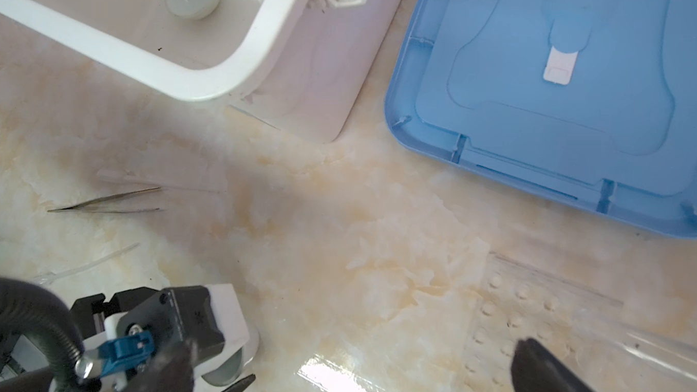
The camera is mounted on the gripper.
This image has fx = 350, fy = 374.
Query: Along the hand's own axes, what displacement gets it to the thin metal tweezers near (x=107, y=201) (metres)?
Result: Go 0.252 metres to the left, 0.108 metres down and 0.246 metres forward.
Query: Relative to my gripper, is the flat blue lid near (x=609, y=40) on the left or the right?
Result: Right, that's it.
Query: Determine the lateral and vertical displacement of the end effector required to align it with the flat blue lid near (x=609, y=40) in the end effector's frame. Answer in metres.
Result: To line the gripper up with the flat blue lid near (x=609, y=40) in its own frame, it should move 0.201 metres to the right and 0.047 metres up.
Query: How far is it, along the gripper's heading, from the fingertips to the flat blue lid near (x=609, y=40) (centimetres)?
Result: Something like 21.2 centimetres.
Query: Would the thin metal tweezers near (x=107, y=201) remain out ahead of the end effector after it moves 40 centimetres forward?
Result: No.
